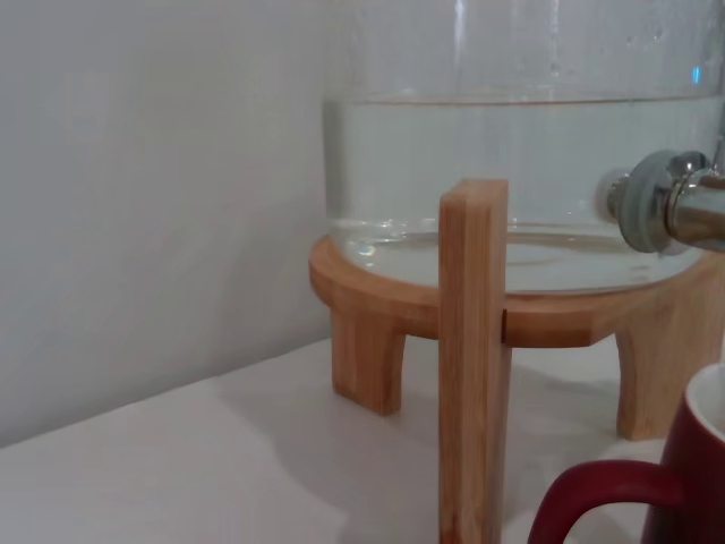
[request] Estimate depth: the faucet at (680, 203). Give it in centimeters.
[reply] 21.1 cm
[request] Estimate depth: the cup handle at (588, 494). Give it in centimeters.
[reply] 18.3 cm
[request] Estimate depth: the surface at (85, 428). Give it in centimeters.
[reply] 36.1 cm
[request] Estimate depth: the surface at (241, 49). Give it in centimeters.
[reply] 38.0 cm
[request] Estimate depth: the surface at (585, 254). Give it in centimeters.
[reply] 24.0 cm
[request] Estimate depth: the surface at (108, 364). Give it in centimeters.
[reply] 38.2 cm
